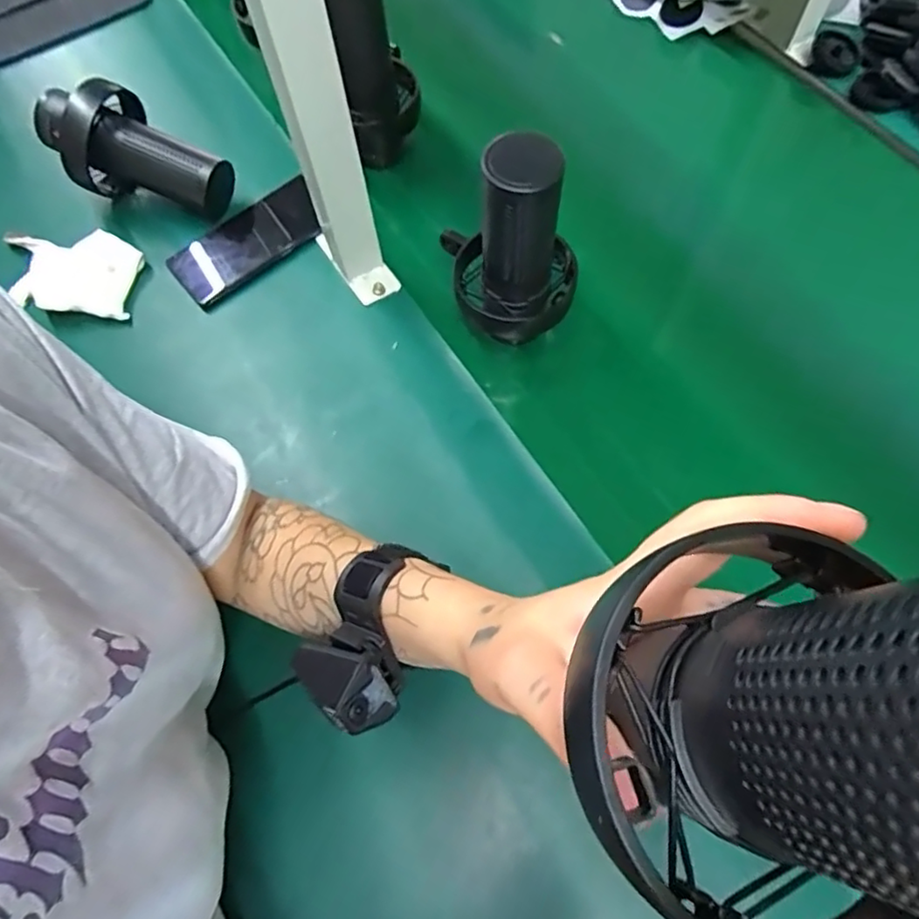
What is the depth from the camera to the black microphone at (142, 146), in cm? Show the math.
Opposite edges: (43, 92), (218, 219)
True size across the line of sight ≈ 20.9 cm
Size in the image = √((218 - 43)² + (219 - 92)²) = 216 px
Focal length ≈ 600 px
Distance = focal length × true size / size in the image = 600 × 20.9 / 216 = 58.1 cm
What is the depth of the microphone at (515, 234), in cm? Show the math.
Opposite edges: (497, 135), (522, 344)
True size across the line of sight ≈ 16.4 cm
Size in the image = √((522 - 497)² + (344 - 135)²) = 210 px
Distance = focal length × true size / size in the image = 600 × 16.4 / 210 = 46.9 cm
